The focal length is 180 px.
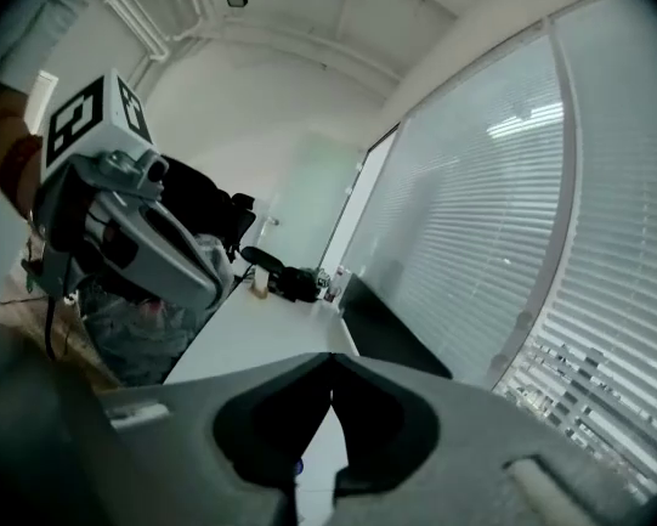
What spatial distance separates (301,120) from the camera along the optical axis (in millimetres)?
2040

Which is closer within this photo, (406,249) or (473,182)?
(473,182)

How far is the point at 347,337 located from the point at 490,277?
65.0 centimetres

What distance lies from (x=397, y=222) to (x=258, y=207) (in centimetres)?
196.2

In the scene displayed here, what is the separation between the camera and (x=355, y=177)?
86.82 inches

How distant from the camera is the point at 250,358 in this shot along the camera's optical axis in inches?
18.81

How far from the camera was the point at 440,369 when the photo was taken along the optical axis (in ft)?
1.158

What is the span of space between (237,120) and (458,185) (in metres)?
2.778

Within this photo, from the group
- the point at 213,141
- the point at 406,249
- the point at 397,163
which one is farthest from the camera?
the point at 213,141

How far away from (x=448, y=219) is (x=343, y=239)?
129.9cm

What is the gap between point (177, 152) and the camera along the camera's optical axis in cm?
198.8

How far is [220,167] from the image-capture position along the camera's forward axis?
210.9cm

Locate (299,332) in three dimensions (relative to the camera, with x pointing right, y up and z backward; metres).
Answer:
(-0.119, -0.282, -0.720)

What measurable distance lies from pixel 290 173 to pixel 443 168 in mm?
1978

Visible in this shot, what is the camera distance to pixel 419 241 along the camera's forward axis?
0.668 m

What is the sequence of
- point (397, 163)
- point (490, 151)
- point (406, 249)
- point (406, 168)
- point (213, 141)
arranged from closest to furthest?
point (490, 151), point (406, 249), point (406, 168), point (397, 163), point (213, 141)

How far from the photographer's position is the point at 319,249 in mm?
2378

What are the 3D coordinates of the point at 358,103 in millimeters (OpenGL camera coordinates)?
(404, 2182, -2015)

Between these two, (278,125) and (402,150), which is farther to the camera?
(278,125)

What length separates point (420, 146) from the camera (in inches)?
34.33

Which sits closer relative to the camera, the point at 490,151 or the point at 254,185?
the point at 490,151

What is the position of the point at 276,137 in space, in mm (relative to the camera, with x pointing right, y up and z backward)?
(-692, 1632, -2076)

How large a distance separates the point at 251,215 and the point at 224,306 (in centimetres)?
174.4
